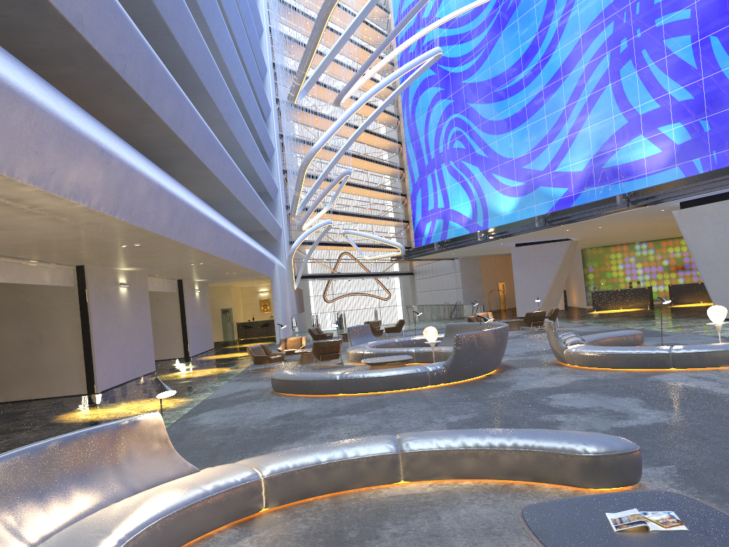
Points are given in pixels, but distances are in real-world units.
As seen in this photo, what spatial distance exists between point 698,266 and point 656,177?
3624 mm

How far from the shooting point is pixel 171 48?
17.3 metres

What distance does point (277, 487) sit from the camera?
224 inches

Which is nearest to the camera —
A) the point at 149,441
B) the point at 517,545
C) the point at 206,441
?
the point at 517,545

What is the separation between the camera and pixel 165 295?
27553 mm

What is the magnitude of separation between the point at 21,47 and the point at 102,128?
9.73 feet

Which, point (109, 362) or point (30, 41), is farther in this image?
point (109, 362)

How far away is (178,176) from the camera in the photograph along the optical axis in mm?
22244

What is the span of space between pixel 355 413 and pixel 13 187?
5.87 m

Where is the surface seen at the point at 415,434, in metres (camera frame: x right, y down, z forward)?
(0.52, 1.42, 6.43)

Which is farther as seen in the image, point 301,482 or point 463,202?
point 463,202

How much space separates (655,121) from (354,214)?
32.6 m

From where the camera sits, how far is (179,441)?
9.34 metres

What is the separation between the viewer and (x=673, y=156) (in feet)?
73.2

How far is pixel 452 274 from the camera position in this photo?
164ft

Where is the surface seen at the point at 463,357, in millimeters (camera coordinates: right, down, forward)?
(1956, 1237, 12427)

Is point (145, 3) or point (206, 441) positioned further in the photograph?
point (145, 3)

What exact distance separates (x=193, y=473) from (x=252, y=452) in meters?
2.40

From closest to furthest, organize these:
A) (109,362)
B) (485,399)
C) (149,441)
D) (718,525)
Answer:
(718,525) → (149,441) → (485,399) → (109,362)

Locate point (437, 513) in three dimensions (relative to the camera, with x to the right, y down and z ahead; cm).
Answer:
(61, 183, 529)

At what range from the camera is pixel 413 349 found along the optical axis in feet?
54.5

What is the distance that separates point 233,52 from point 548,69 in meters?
13.9

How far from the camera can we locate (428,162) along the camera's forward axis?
40.2 metres
